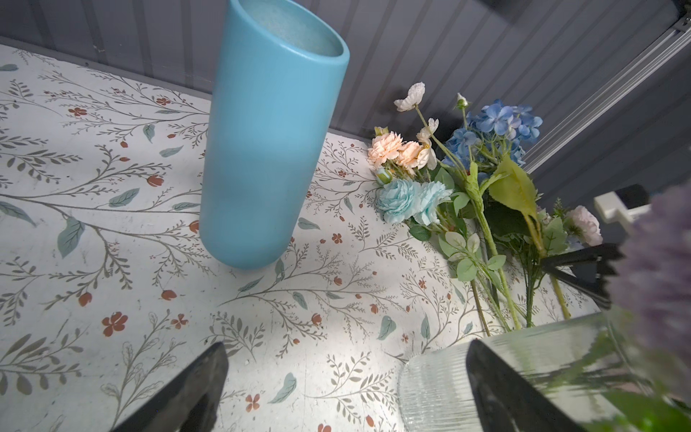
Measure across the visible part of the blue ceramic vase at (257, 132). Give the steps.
Real span ≈ 7.6 cm
Endpoints: (209, 124), (322, 144)
Apparent span = sqrt((322 - 209)^2 + (144 - 124)^2) = 115 px
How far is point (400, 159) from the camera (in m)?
0.468
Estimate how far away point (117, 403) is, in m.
0.176
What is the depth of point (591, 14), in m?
0.451
